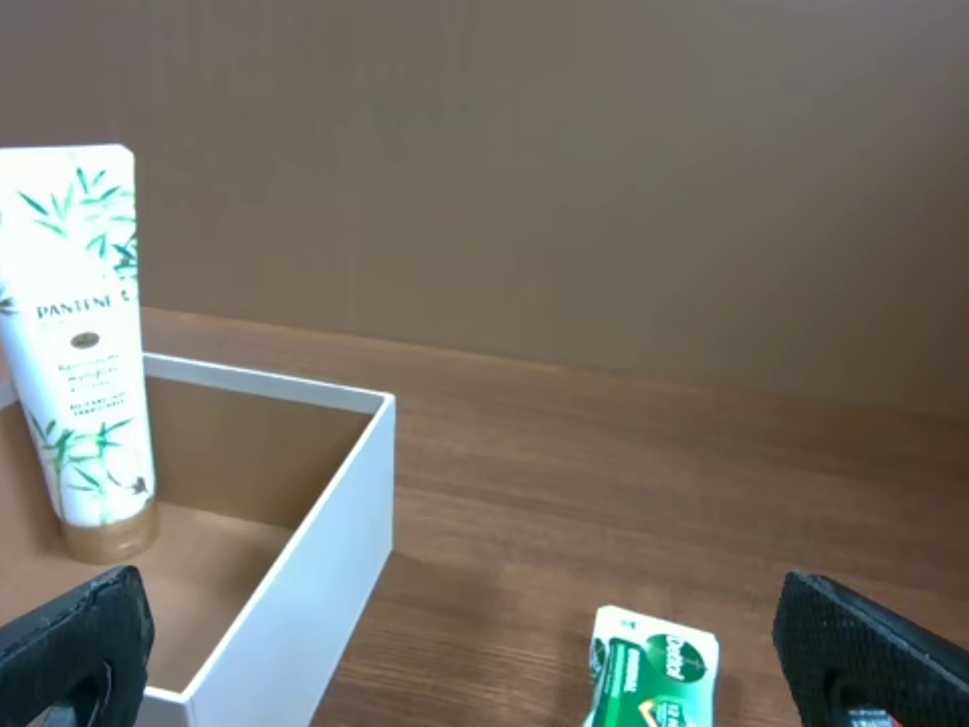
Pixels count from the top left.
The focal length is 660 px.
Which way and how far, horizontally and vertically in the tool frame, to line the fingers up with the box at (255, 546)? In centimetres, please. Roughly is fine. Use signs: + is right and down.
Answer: [-13, 18]
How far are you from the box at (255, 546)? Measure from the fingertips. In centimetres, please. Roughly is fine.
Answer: 31
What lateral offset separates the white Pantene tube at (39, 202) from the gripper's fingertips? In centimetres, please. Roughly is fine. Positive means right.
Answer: -19
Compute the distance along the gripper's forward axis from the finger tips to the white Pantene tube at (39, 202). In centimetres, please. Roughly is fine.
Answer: 21
